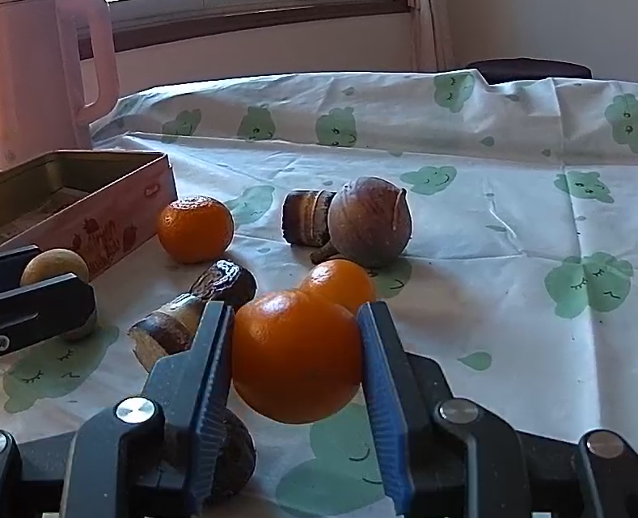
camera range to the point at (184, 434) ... 3 in
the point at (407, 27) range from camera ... 89 in
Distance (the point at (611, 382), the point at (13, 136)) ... 24 in
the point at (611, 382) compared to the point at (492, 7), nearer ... the point at (611, 382)
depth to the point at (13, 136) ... 20 in
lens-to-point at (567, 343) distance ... 8 in
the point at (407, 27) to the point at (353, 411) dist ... 97 in
